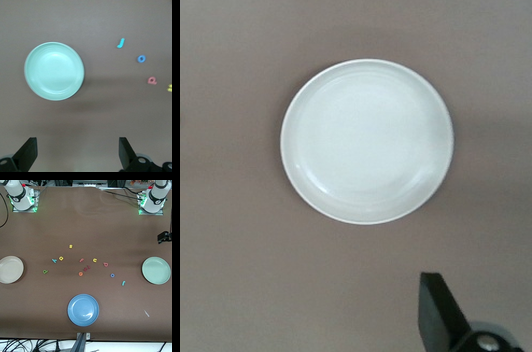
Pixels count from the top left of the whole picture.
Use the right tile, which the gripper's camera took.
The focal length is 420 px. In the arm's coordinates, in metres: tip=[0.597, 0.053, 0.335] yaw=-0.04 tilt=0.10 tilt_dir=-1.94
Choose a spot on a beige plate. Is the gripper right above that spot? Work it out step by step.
Beige plate: pixel (366, 140)
Going straight down, the gripper lands at: (325, 119)
Error right in the image ~ 0.049 m
Error up in the image ~ -0.026 m
Image right, in the arm's axes = (cos(yaw), sin(yaw)) = (cos(-0.04), sin(-0.04)) = (0.999, -0.040)
Image up, in the arm's axes = (-sin(yaw), cos(yaw)) = (0.040, 0.999)
Move = error right * image right + error up * image up = 0.049 * (0.999, -0.040) + (-0.026) * (0.040, 0.999) = (0.048, -0.028) m
Target = tip + move = (0.597, 0.053) + (0.048, -0.028) = (0.645, 0.025) m
Length of the move = sqrt(0.048**2 + (-0.028)**2) = 0.056 m
Lined up (within 0.02 m)? 0.056 >= 0.02, so no
